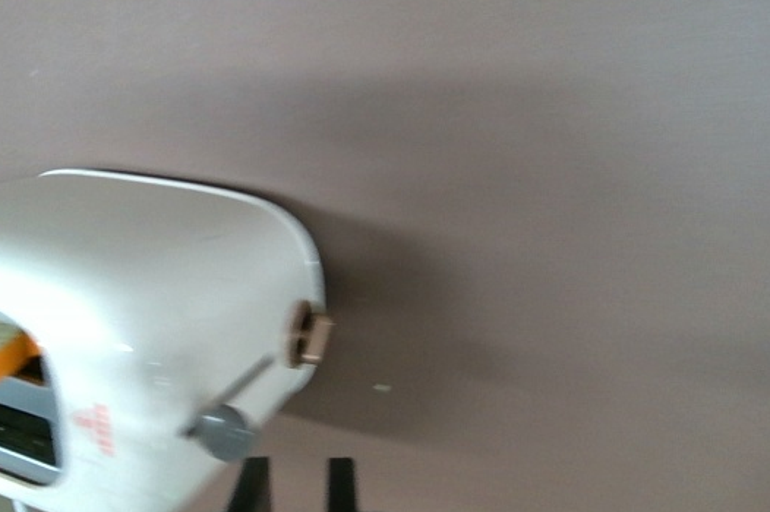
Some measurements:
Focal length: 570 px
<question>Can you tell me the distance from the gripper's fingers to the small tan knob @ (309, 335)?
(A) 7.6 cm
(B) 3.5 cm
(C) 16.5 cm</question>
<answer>(C) 16.5 cm</answer>
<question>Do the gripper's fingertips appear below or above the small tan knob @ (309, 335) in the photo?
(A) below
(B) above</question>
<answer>(A) below</answer>
